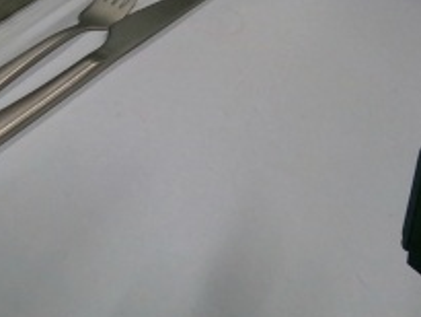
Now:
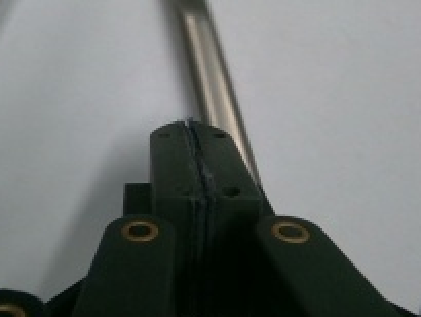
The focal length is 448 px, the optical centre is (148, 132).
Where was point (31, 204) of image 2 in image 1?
[7, 150]
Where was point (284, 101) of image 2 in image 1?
[170, 133]
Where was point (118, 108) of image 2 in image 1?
[71, 118]
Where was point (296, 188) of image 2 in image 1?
[163, 174]
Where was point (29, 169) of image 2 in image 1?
[12, 135]
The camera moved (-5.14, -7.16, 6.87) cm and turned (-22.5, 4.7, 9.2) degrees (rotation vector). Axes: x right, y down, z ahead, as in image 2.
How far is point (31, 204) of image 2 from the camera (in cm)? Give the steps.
Match in image 1: (7, 150)
Lens distortion: small
With the camera's turn undone = (7, 150) rotated by (22.5, -4.7, -9.2) degrees = (-54, -6)
Shift in y = -6 - 204 = -210 px
Pixels from centre = -6 - 132 = -138 px
Depth = (focal length * move down - pixels from centre * move ahead) / shift = (448 * (-7.16) - (-138) * 6.87) / (-210) = (-3207.68 - (-948.06)) / (-210) = -2259.62 / (-210) = 10.8 cm
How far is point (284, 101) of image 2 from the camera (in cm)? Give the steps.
Match in image 1: (170, 133)
Lens distortion: small
With the camera's turn undone = (170, 133) rotated by (22.5, -4.7, -9.2) degrees = (118, -52)
Shift in x = 118 - 284 = -166 px
Pixels from centre = 118 - 148 = -30 px
Depth = (focal length * move right - pixels from centre * move ahead) / shift = (448 * (-5.14) - (-30) * 6.87) / (-166) = (-2302.72 - (-206.1)) / (-166) = -2096.62 / (-166) = 12.6 cm
